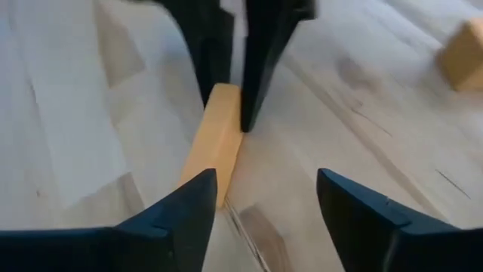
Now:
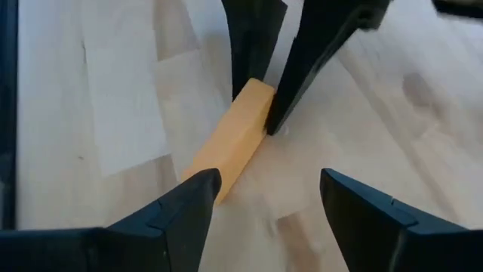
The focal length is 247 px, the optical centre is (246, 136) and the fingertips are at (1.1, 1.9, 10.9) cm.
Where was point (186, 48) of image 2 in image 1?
[137, 69]
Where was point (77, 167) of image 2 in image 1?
[34, 203]
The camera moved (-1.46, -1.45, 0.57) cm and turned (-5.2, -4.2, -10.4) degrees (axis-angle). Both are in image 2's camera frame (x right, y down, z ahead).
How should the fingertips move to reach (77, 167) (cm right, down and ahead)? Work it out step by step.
Match in image 1: (34, 203)
Lens distortion: small
With the camera's turn undone = (34, 203) rotated by (5.2, 4.2, 10.4) degrees = (60, 142)
Disparity in y = 142 - 167 = -25 px
Pixels from centre = 142 - 136 = 6 px
Depth = (focal length * move down - pixels from centre * move ahead) / disparity = (247 * (-1.45) - 6 * 0.57) / (-25) = (-358.15 - 3.42) / (-25) = -361.57 / (-25) = 14.5 cm
Right of the camera = (x - centre x) * depth / focal length = (77 - 246) * 14.5 / 247 = -9.9 cm
Down from the camera = (y - centre y) * depth / focal length = (167 - 136) * 14.5 / 247 = 1.8 cm
From the fingertips = (right, down, depth) - fingertips = (-9.9, 1.8, 14.5) - (1.1, 1.9, 10.9) = (-11.0, -0.1, 3.6) cm
Between the fingers? no
